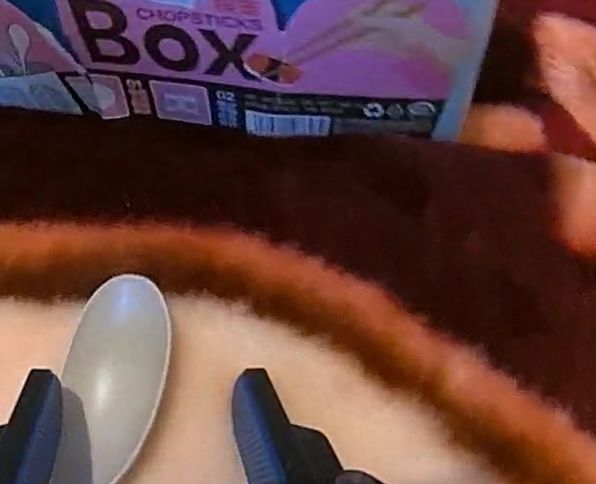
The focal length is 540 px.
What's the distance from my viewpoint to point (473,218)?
15.0 centimeters

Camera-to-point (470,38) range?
13.5 centimeters

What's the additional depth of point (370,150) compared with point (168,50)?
2.2 centimeters

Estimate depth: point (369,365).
12.8 centimeters

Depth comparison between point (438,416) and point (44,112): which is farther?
point (44,112)

